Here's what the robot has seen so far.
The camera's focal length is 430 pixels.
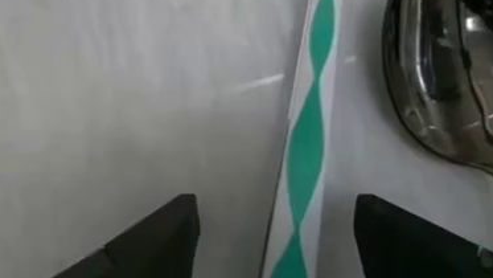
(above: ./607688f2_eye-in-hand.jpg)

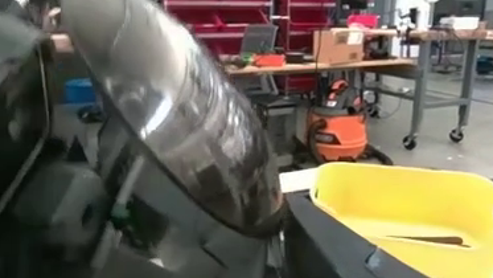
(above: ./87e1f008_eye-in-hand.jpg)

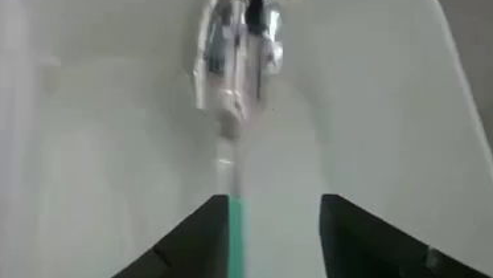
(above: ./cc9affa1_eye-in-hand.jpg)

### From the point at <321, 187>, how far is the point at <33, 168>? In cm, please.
12.6 cm

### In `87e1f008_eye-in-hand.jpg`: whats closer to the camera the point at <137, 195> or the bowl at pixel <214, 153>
the bowl at pixel <214, 153>

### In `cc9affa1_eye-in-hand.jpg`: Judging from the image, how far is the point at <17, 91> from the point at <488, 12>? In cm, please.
226.4 cm

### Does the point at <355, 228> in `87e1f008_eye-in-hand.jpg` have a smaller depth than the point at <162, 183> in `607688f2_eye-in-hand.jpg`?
nope

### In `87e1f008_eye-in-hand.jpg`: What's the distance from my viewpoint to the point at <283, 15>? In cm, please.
454.6 cm

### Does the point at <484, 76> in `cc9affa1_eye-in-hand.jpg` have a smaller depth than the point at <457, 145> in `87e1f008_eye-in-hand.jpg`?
yep

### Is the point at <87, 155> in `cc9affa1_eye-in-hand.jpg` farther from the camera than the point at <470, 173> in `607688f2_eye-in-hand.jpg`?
yep

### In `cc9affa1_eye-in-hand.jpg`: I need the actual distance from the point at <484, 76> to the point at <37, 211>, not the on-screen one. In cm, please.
196.5 cm

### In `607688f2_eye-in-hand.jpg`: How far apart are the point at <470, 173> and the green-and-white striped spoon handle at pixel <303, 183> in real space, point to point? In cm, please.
4.1 cm

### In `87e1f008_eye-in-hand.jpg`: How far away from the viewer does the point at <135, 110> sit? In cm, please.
7.1 cm

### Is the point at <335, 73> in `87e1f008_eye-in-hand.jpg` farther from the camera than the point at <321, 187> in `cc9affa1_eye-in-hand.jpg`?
yep

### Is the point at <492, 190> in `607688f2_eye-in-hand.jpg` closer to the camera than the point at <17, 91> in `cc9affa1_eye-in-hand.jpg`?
yep

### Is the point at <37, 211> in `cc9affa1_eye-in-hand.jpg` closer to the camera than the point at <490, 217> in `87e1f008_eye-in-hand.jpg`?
yep

